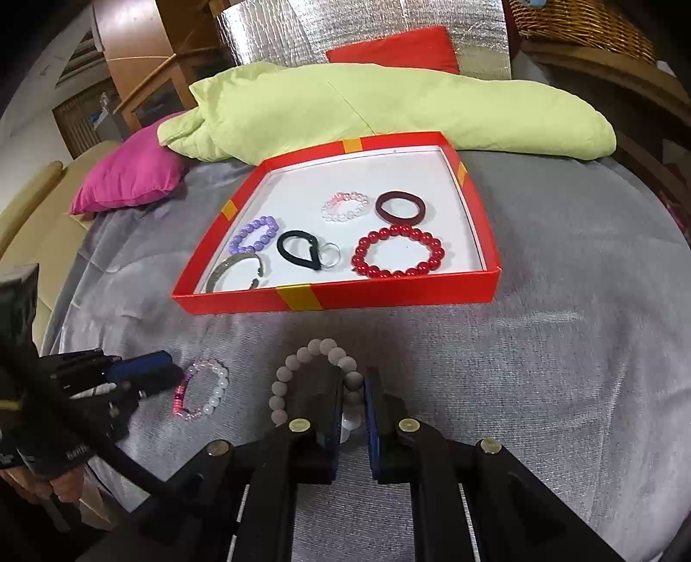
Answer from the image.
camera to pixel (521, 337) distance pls That's 0.140 m.
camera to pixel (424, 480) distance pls That's 0.053 m.
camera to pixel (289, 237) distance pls That's 0.249 m.
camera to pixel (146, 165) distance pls That's 0.414 m.
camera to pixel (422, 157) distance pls That's 0.298 m.
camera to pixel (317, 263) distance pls That's 0.208 m.
